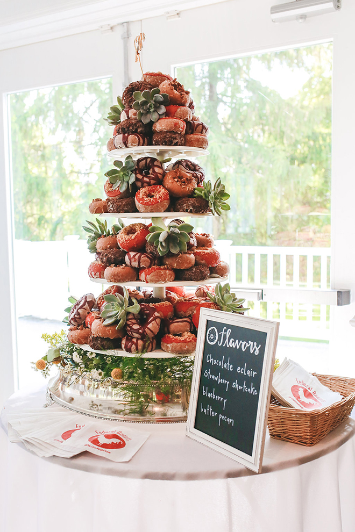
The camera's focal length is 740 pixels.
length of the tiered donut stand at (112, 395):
2.1 feet
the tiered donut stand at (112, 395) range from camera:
5.7 feet
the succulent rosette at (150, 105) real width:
0.3 feet
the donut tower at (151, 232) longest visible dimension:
2.7 feet
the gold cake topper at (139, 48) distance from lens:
6.1 feet
